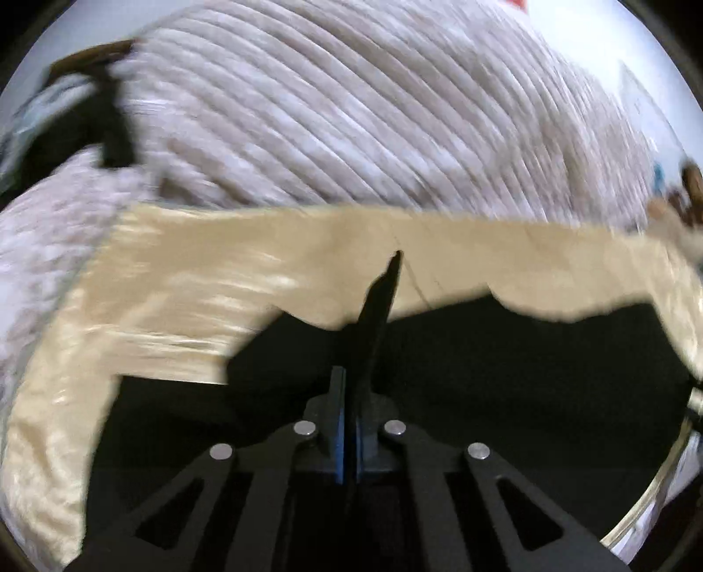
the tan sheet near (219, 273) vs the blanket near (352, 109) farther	the blanket
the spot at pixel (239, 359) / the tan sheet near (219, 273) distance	0.114 metres
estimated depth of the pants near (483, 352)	0.190 metres
